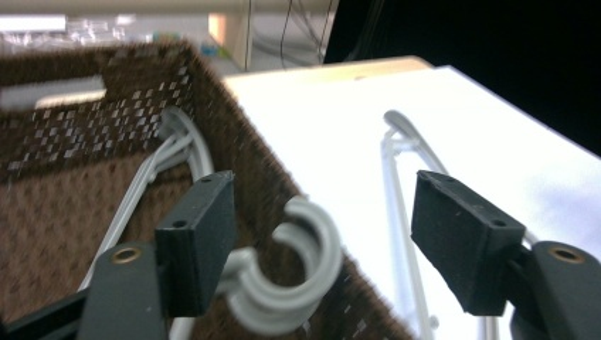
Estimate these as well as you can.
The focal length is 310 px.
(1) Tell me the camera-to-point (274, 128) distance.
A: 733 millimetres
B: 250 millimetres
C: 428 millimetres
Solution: C
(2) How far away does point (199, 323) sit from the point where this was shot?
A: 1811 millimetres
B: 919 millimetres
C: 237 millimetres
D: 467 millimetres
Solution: C
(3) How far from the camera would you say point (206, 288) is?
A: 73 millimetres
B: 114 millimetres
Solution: A
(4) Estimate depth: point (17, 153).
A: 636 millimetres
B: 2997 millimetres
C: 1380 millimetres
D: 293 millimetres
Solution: D
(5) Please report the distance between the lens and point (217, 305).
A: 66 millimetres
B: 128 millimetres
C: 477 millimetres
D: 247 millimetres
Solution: D
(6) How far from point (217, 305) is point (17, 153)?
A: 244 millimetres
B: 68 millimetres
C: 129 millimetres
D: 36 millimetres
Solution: A
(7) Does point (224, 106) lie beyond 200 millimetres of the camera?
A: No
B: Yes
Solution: B
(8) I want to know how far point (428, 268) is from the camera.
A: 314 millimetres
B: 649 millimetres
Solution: A
